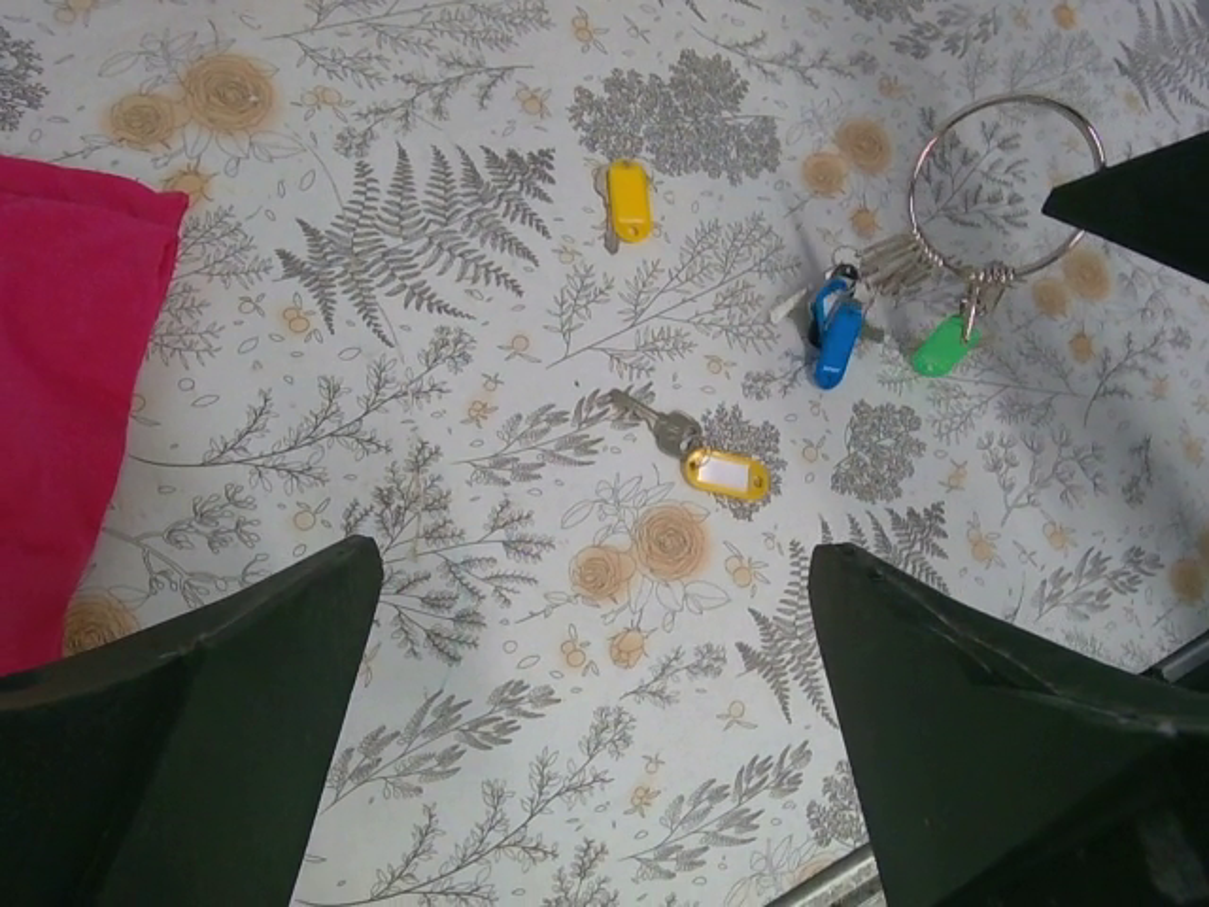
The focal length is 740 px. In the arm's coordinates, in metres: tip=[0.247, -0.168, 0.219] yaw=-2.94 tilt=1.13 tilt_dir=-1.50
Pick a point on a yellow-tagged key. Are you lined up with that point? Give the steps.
Yellow-tagged key: at (711, 471)
Where the gripper would land if lowered straight down: (473, 601)
Offset right in the image ≈ 0.119 m
Offset up in the image ≈ 0.070 m
Image right, in the arm's axes = (cos(yaw), sin(yaw)) = (cos(-2.94), sin(-2.94)) = (-0.980, -0.200)
Image up, in the arm's axes = (-sin(yaw), cos(yaw)) = (0.200, -0.980)
Move = offset right · image right + offset up · image up = 0.119 · (-0.980, -0.200) + 0.070 · (0.200, -0.980) = (-0.103, -0.092) m
Goal = tip + move = (0.247, -0.168) + (-0.103, -0.092) = (0.144, -0.260) m
Distance to move = √((-0.103)² + (-0.092)²) = 0.138 m
Lined up (within 0.02 m)? 0.138 ≥ 0.02, so no
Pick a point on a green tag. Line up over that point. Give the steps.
Green tag: at (941, 350)
Where the gripper would land if lowered straight down: (473, 601)
Offset right in the image ≈ 0.257 m
Offset up in the image ≈ 0.145 m
Image right, in the arm's axes = (cos(yaw), sin(yaw)) = (cos(-2.94), sin(-2.94)) = (-0.980, -0.200)
Image up, in the arm's axes = (-sin(yaw), cos(yaw)) = (0.200, -0.980)
Move = offset right · image right + offset up · image up = 0.257 · (-0.980, -0.200) + 0.145 · (0.200, -0.980) = (-0.223, -0.193) m
Goal = tip + move = (0.247, -0.168) + (-0.223, -0.193) = (0.024, -0.361) m
Distance to move = √((-0.223)² + (-0.193)²) = 0.295 m
Lined up to begin with (within 0.02 m)? 0.295 ≥ 0.02, so no
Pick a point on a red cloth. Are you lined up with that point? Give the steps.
Red cloth: at (85, 237)
Where the gripper would land if lowered straight down: (473, 601)
Offset right in the image ≈ -0.173 m
Offset up in the image ≈ 0.148 m
Image right, in the arm's axes = (cos(yaw), sin(yaw)) = (cos(-2.94), sin(-2.94)) = (-0.980, -0.200)
Image up, in the arm's axes = (-sin(yaw), cos(yaw)) = (0.200, -0.980)
Move = offset right · image right + offset up · image up = -0.173 · (-0.980, -0.200) + 0.148 · (0.200, -0.980) = (0.199, -0.110) m
Goal = tip + move = (0.247, -0.168) + (0.199, -0.110) = (0.446, -0.278) m
Distance to move = √(0.199² + (-0.110)²) = 0.227 m
Lined up (within 0.02 m)? 0.227 ≥ 0.02, so no
